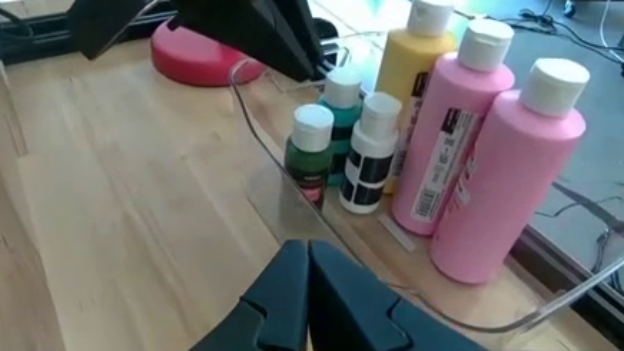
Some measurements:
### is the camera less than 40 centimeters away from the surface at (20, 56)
nope

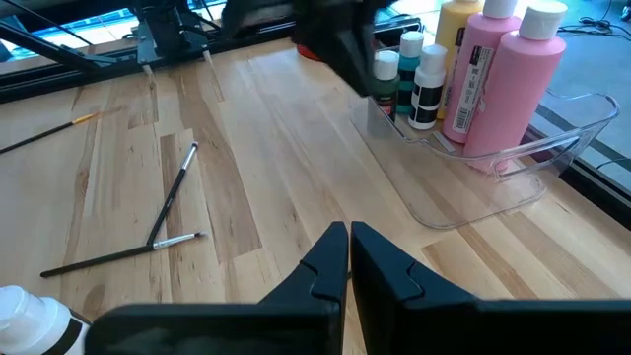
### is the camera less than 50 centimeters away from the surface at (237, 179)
yep

